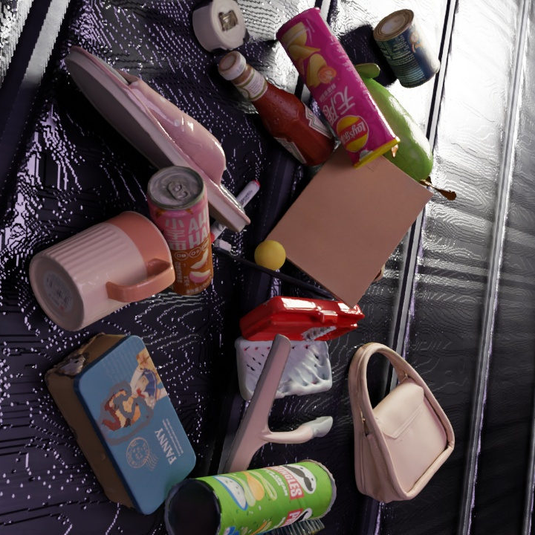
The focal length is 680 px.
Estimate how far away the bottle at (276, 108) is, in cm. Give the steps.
Opposite edges: (222, 57), (328, 158)
Physical size ≈ 18.9 cm
Size in pixels = √((328 - 222)² + (158 - 57)²) = 146 px
Depth = focal length · physical size / size in pixels = 680 · 18.9 / 146 = 88.0 cm
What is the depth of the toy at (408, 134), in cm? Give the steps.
Opposite edges: (373, 63), (443, 196)
Physical size ≈ 23.1 cm
Size in pixels = √((443 - 373)² + (196 - 63)²) = 150 px
Depth = focal length · physical size / size in pixels = 680 · 23.1 / 150 = 104.7 cm
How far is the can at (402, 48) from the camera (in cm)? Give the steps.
Opposite edges: (388, 15), (424, 83)
Physical size ≈ 13.0 cm
Size in pixels = √((424 - 388)² + (83 - 15)²) = 77 px
Depth = focal length · physical size / size in pixels = 680 · 13.0 / 77 = 114.8 cm
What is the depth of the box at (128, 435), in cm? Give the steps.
Opposite edges: (80, 347), (164, 501)
Physical size ≈ 17.5 cm
Size in pixels = √((164 - 80)² + (501 - 347)²) = 175 px
Depth = focal length · physical size / size in pixels = 680 · 17.5 / 175 = 68.0 cm
